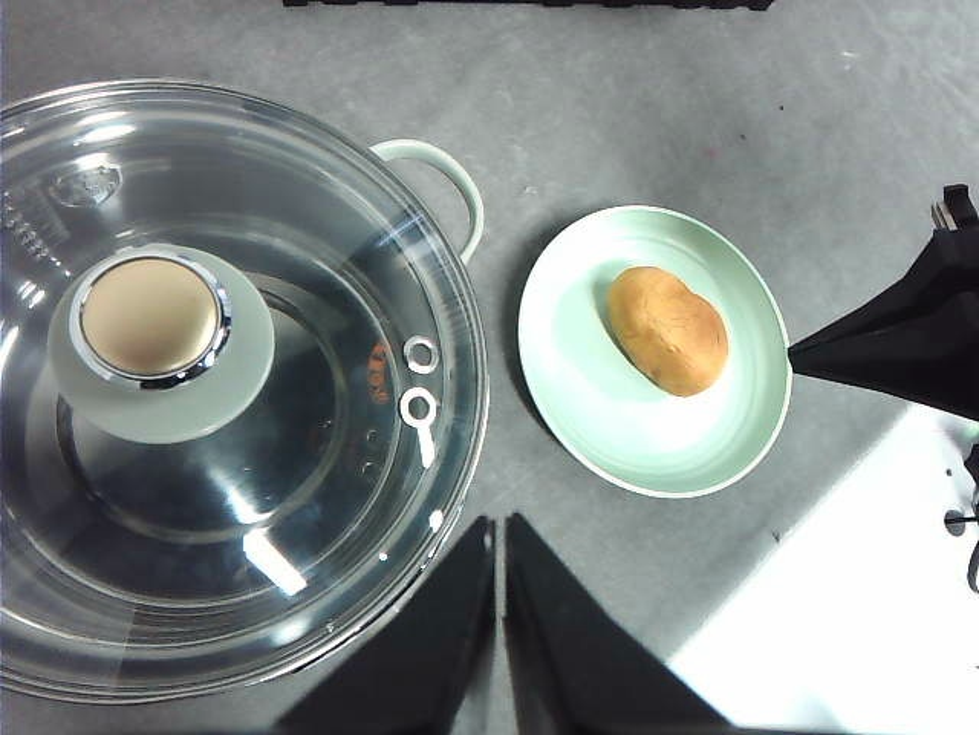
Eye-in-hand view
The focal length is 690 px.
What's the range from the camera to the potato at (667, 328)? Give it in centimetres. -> About 45.3 centimetres
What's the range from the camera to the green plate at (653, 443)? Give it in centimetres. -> About 47.7 centimetres
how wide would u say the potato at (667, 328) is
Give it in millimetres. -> About 62 millimetres
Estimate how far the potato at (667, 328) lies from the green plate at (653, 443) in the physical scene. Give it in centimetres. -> About 8.1 centimetres
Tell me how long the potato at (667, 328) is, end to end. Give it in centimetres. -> About 9.5 centimetres
